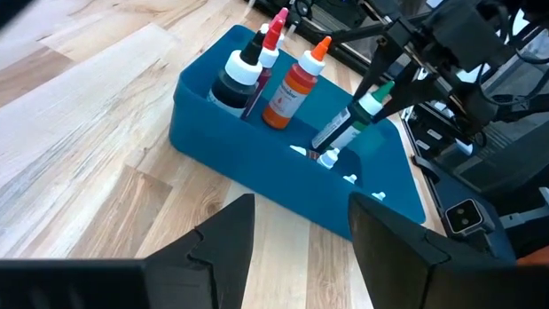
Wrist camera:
- How far is pixel x=531, y=241 from me, looking through this camera?
- 130.2cm.
- Could you tell me how far apart pixel x=23, y=222 and pixel x=321, y=98 really are?
- 33.1cm.
- What is the distance between pixel x=537, y=216 and pixel x=531, y=241, measured point to point?
- 12.5cm.
- Tell me how far into the scene pixel x=23, y=222 sits, measured from the camera.
- 16.8cm.
- how much farther is pixel x=321, y=98 compared to pixel x=216, y=44
- 10.3cm.
- Give me the depth of pixel x=197, y=56.
- 39.1cm.
- Is pixel x=465, y=53 less than 52cm from the camera?
- Yep.
